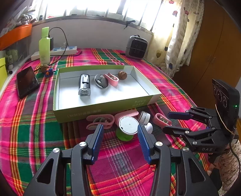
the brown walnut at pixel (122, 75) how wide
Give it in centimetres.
Approx. 2.8cm

